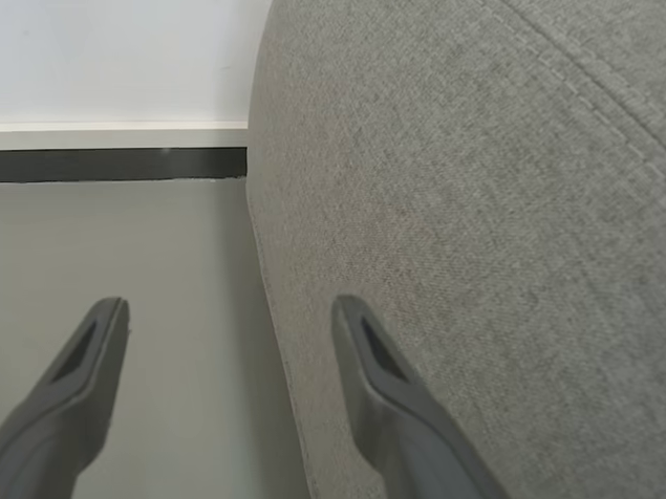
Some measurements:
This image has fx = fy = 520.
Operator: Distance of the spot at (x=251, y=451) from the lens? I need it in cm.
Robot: 37.4
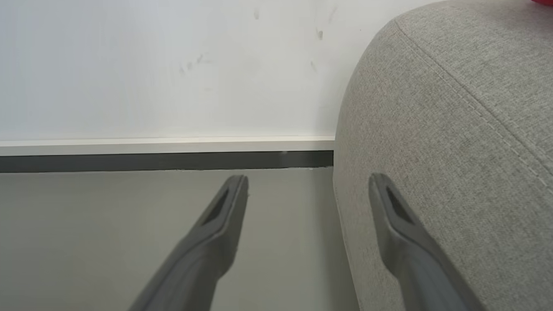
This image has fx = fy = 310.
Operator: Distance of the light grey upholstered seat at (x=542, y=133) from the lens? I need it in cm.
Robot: 11.9
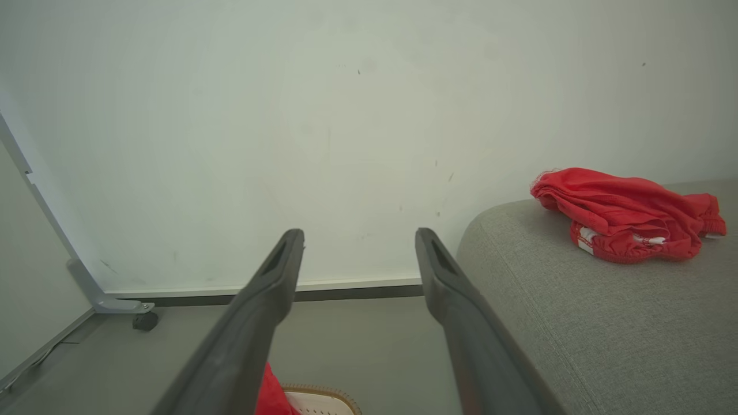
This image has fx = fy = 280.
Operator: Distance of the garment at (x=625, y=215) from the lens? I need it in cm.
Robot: 31.5
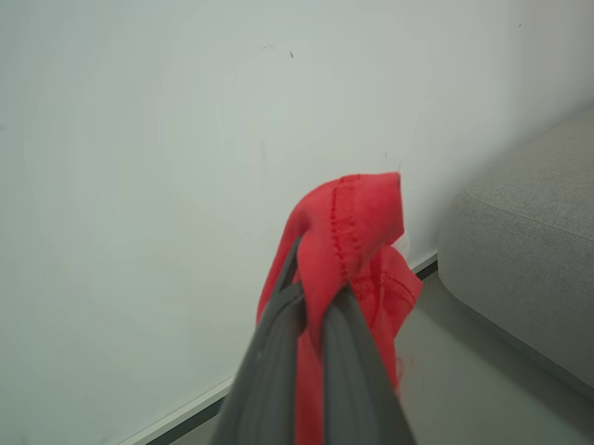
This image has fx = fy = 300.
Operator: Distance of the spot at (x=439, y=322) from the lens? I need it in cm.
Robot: 68.1
